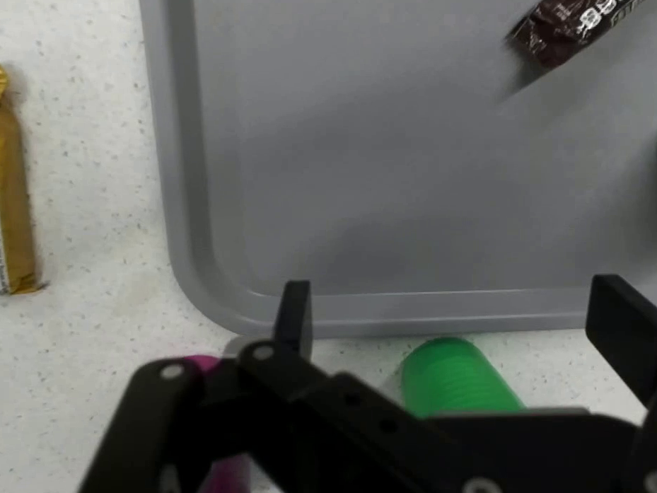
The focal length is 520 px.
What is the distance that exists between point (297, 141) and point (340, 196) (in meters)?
0.038

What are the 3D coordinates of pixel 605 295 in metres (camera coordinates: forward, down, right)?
(0.146, 0.014, 0.080)

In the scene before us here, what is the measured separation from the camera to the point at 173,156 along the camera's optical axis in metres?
0.253

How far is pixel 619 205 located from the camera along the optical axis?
29.7 centimetres

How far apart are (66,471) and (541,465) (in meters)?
0.356

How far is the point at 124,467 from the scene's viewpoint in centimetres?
8.2

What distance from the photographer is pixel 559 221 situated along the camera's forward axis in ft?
0.979

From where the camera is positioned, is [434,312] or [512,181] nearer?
[512,181]

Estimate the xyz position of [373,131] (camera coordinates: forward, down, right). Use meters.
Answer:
(0.271, -0.061, 0.024)

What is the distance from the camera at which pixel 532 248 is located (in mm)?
305

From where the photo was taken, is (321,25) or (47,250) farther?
(47,250)

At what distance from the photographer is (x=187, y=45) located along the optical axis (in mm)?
244

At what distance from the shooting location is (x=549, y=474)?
7.9 cm

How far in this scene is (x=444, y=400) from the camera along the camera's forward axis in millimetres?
278

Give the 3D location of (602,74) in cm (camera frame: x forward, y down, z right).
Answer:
(26.6, -9.1, 14.5)

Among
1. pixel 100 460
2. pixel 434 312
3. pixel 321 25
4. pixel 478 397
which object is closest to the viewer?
pixel 100 460

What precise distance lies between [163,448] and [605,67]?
0.279 meters

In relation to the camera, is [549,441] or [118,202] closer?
[549,441]

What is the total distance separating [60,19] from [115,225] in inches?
4.04

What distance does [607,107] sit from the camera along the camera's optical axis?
0.896 feet

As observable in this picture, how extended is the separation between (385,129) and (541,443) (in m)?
0.208

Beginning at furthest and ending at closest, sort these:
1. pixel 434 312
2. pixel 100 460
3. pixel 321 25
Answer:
1. pixel 434 312
2. pixel 321 25
3. pixel 100 460

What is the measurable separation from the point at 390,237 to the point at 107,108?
0.161 m
